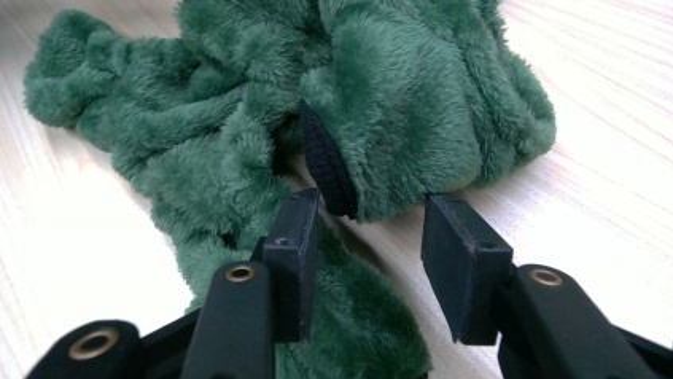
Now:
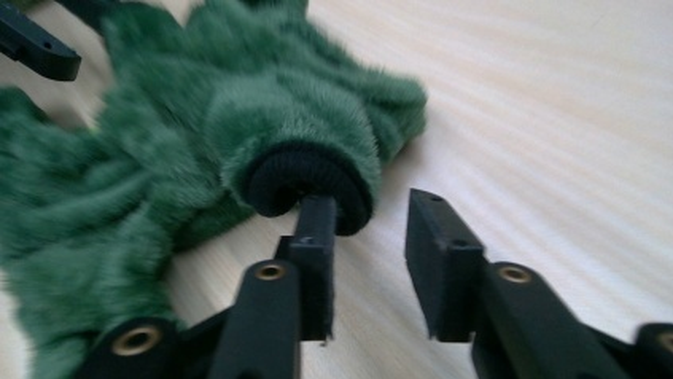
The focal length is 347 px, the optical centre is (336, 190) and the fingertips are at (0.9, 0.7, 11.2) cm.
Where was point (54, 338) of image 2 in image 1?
[192, 233]
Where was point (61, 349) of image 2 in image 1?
[204, 243]
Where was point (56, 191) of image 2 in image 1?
[162, 94]
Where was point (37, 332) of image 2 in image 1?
[176, 228]
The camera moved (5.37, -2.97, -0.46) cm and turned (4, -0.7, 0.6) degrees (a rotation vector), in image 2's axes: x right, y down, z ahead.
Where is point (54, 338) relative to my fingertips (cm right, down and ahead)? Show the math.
Same point in image 1: (192, 233)
Lens distortion: small
Corrected for the turn = (192, 233) rotated by (-4, 0.7, -0.6) degrees = (196, 259)
Shift in x = 196 - 54 = 142 px
Pixels from centre = 196 - 336 = -140 px
Depth = (focal length * move right - pixels from centre * move ahead) / shift = (347 * 5.37 - (-140) * (-0.46)) / 142 = (1863.39 - 64.4) / 142 = 1798.99 / 142 = 12.7 cm
Right of the camera = (x - centre x) * depth / focal length = (54 - 336) * 12.7 / 347 = -10.3 cm
Down from the camera = (y - centre y) * depth / focal length = (338 - 190) * 12.7 / 347 = 5.4 cm
From the fingertips = (right, down, depth) - fingertips = (-10.3, 5.4, 12.7) - (0.9, 0.7, 11.2) = (-11.2, 4.7, 1.5) cm
Is that point where the fingertips would close? no
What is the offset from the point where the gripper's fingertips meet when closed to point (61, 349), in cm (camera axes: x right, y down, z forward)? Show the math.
Same point in image 1: (204, 243)
Lens distortion: small
Corrected for the turn = (204, 243) rotated by (-4, 0.7, -0.6) degrees = (208, 269)
Shift in x = 208 - 61 = 147 px
Pixels from centre = 208 - 336 = -128 px
Depth = (focal length * move right - pixels from centre * move ahead) / shift = (347 * 5.37 - (-128) * (-0.46)) / 147 = (1863.39 - 58.88) / 147 = 1804.51 / 147 = 12.3 cm
Right of the camera = (x - centre x) * depth / focal length = (61 - 336) * 12.3 / 347 = -9.7 cm
Down from the camera = (y - centre y) * depth / focal length = (349 - 190) * 12.3 / 347 = 5.6 cm
From the fingertips = (right, down, depth) - fingertips = (-9.7, 5.6, 12.3) - (0.9, 0.7, 11.2) = (-10.6, 4.9, 1.1) cm
Is that point where the fingertips would close? no
